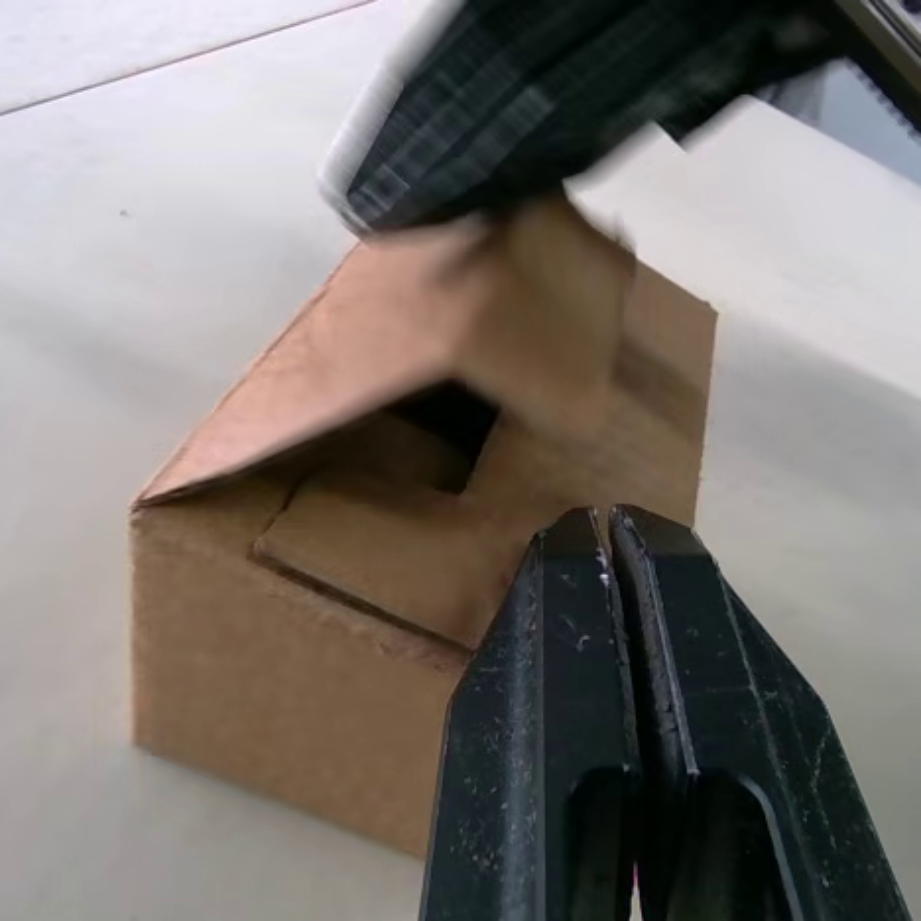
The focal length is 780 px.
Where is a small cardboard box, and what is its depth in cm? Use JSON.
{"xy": [264, 565], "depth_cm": 9.1}
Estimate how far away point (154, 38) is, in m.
0.29
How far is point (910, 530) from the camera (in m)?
0.25
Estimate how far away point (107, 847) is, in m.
0.11
